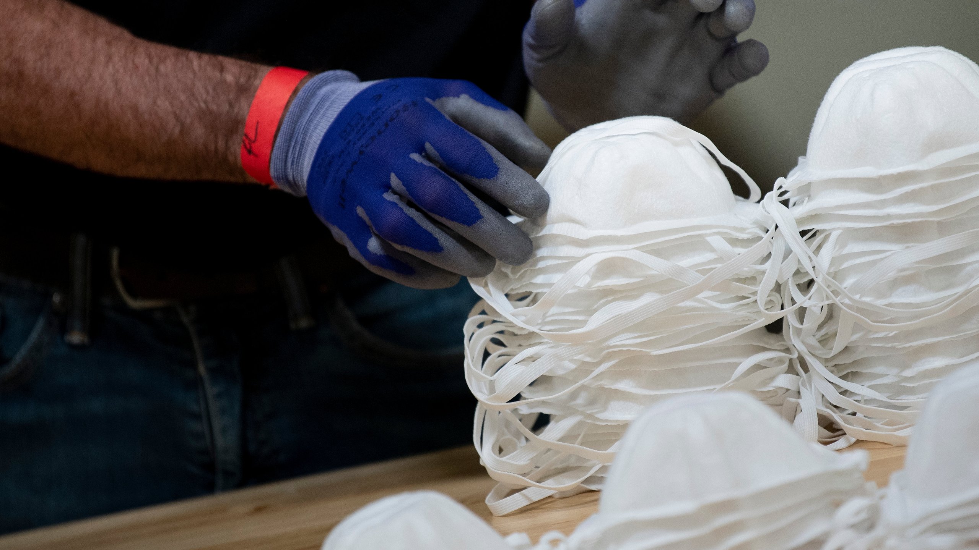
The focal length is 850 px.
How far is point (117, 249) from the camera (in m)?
0.669
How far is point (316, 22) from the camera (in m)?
0.675
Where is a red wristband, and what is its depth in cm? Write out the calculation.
Pixel: (266, 120)
Opposite edges: (250, 175), (283, 67)
Span in the image = sqrt((283 - 250)^2 + (175 - 67)^2) = 113 px
Physical span: about 7.3 cm
Distance from the camera = focal length * physical span / span in the image = 850 * 7.3 / 113 = 54.9 cm
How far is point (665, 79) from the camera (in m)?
0.542
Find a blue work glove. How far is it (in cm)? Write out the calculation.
Pixel: (411, 174)
Opposite edges: (282, 125), (539, 215)
Span in the image = sqrt((539 - 282)^2 + (215 - 125)^2) = 272 px
Physical span: about 14.8 cm
Distance from the camera = focal length * physical span / span in the image = 850 * 14.8 / 272 = 46.2 cm
